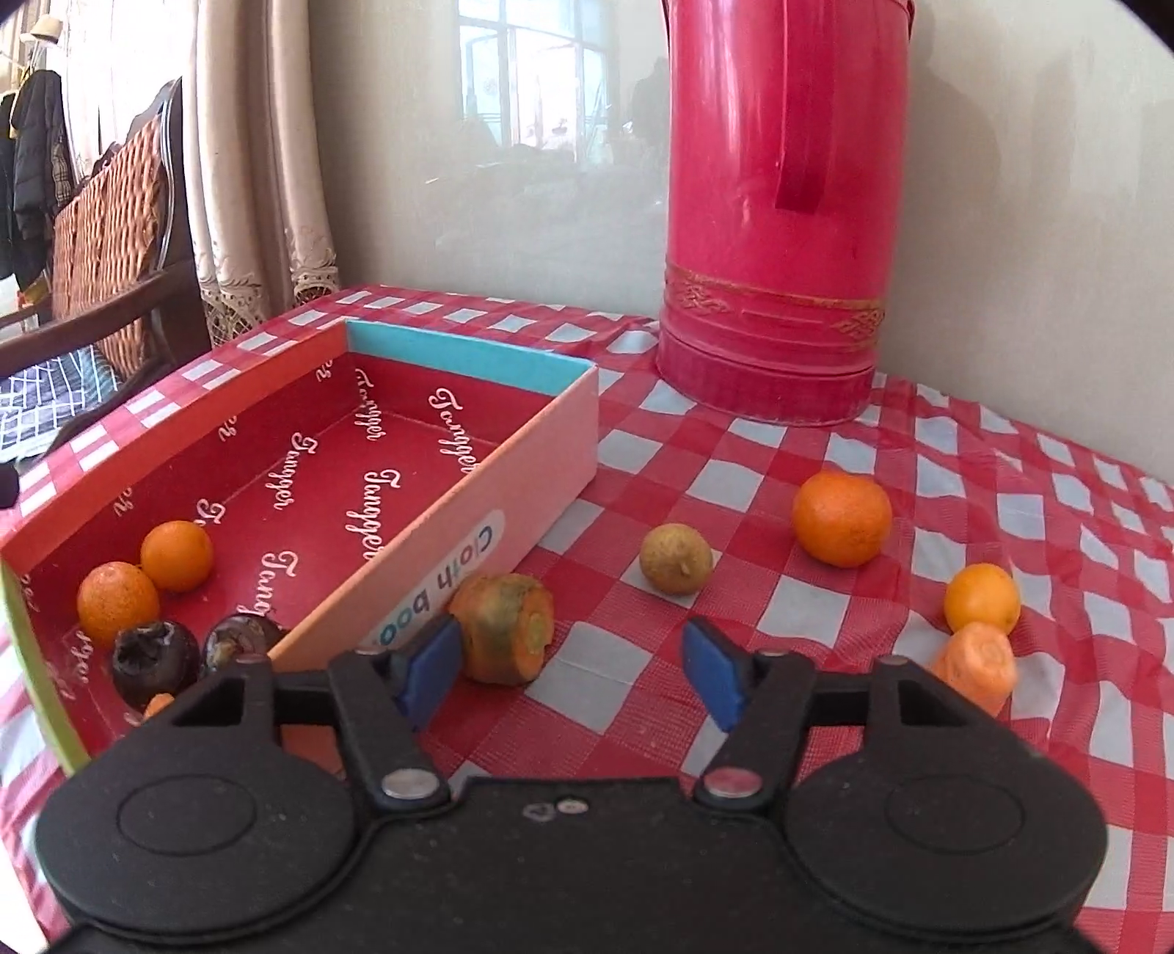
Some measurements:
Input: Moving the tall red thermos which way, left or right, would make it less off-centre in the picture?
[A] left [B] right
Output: A
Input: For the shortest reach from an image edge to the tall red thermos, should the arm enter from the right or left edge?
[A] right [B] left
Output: A
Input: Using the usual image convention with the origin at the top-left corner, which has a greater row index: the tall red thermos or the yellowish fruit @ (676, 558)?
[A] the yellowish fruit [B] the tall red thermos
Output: A
